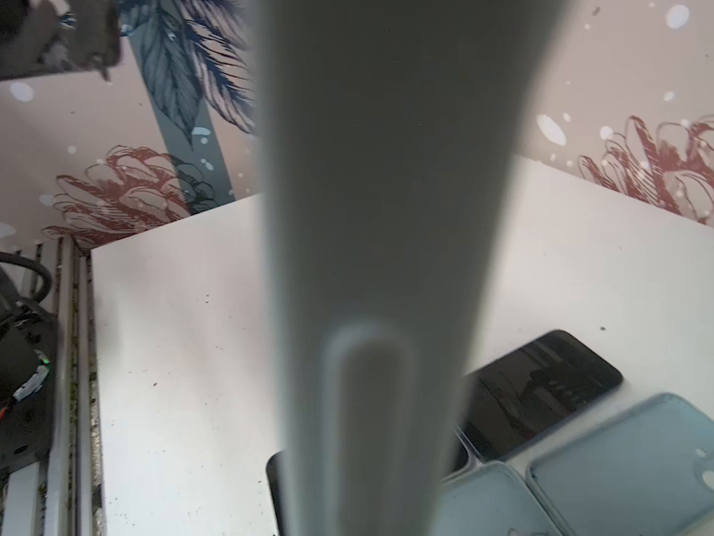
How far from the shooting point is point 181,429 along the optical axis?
1.075 ft

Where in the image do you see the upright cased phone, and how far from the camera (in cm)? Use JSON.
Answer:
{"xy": [543, 394], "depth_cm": 32.2}

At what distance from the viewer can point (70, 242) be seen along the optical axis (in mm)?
601

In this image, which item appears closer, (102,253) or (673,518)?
(673,518)

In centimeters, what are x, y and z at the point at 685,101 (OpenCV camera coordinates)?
(40.7, -19.3, 50.2)

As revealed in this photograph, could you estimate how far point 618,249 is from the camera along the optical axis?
476 millimetres

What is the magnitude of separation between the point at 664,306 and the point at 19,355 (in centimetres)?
63.1

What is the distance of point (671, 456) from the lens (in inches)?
11.00

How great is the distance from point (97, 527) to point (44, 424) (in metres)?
0.116

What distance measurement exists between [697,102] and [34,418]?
0.789 metres

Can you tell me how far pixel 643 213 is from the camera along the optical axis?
0.533m

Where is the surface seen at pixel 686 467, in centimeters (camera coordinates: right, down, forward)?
(23.3, 13.3, 27.3)

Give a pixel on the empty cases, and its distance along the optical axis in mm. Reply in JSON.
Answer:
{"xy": [643, 482], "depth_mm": 267}

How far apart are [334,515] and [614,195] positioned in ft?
2.098

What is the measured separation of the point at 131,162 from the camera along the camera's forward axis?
2.038ft

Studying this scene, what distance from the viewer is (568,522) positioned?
0.251 m

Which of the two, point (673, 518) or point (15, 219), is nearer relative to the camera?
point (673, 518)

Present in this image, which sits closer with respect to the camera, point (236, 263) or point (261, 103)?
point (261, 103)

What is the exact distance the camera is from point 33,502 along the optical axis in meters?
0.286
